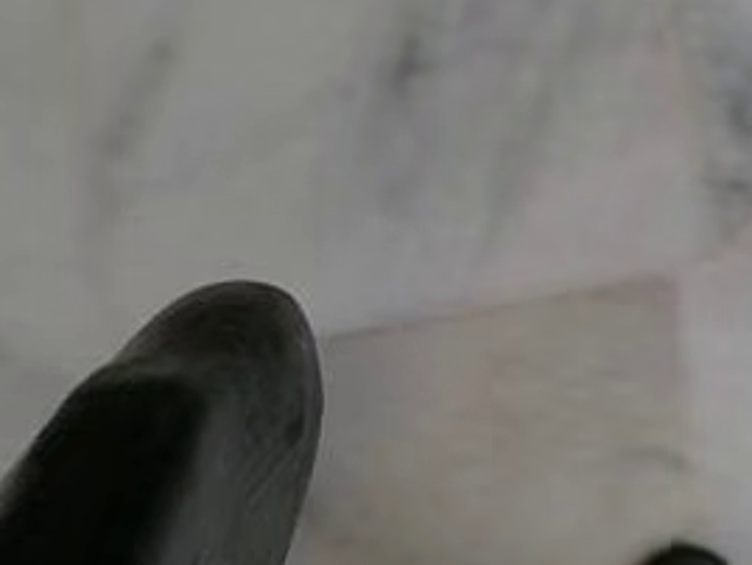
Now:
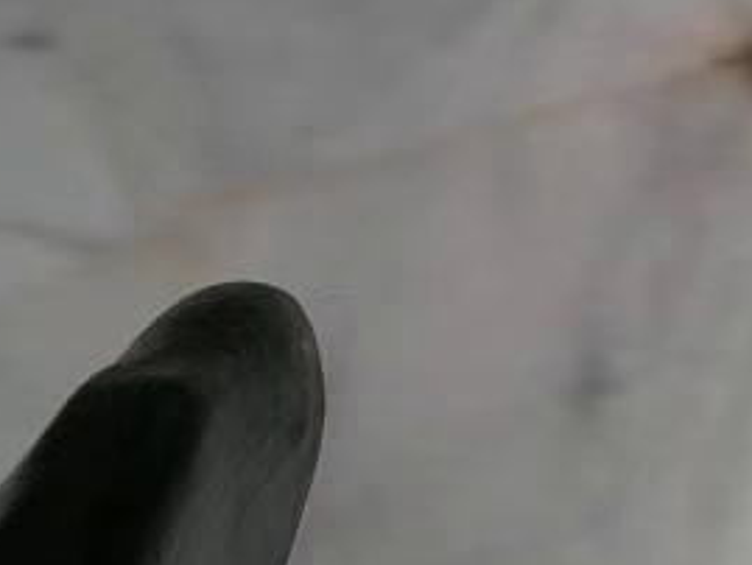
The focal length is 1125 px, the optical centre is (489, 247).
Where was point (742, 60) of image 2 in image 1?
out of view
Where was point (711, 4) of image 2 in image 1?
out of view
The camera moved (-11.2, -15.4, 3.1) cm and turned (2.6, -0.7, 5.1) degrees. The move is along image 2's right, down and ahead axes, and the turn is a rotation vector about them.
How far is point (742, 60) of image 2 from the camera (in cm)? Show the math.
In image 1: out of view, so can't triangulate
Depth by eye: about 68.4 cm
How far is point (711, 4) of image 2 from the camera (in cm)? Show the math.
In image 1: out of view, so can't triangulate
Depth by eye: about 69.9 cm
